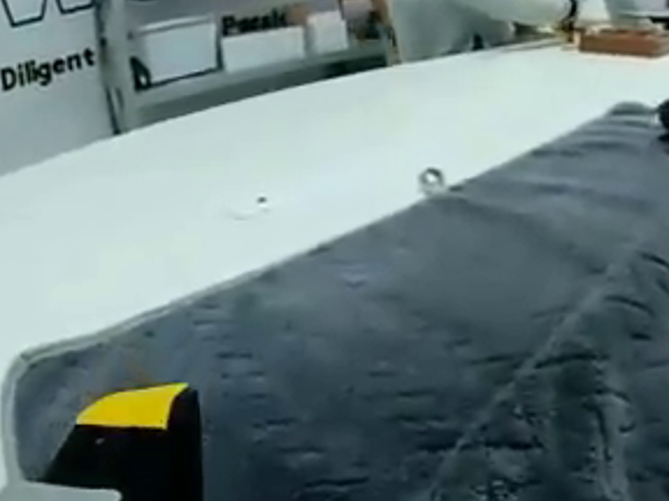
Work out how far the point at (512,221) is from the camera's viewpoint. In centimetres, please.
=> 33.1 centimetres
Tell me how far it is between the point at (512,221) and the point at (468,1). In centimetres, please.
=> 131.6 centimetres
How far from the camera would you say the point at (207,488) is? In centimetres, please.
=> 17.7 centimetres
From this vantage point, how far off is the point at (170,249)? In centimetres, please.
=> 38.9 centimetres
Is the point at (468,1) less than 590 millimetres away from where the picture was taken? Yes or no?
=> no
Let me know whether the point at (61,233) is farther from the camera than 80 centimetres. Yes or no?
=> no
